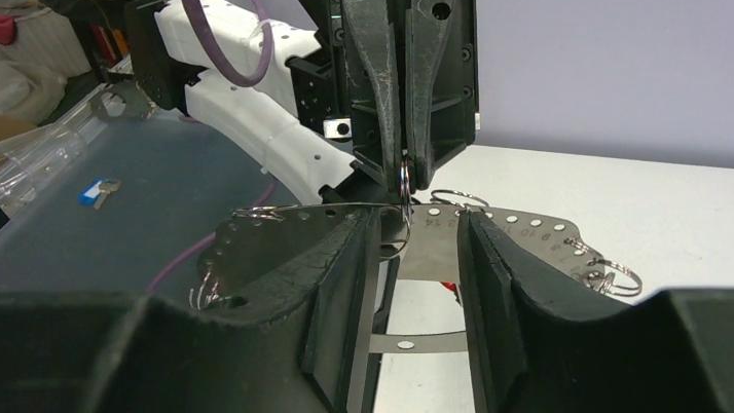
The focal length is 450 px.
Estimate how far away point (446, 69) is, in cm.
20.3
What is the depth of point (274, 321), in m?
0.059
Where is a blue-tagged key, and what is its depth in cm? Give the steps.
Pixel: (99, 189)
Edge pixels: (85, 205), (110, 180)
Apparent span = sqrt((110 - 85)**2 + (205 - 180)**2) = 35 px
True span ~ 4.6 cm
Depth = focal length * true span / apparent span = 450 * 4.6 / 35 = 59.1 cm
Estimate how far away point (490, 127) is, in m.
0.741
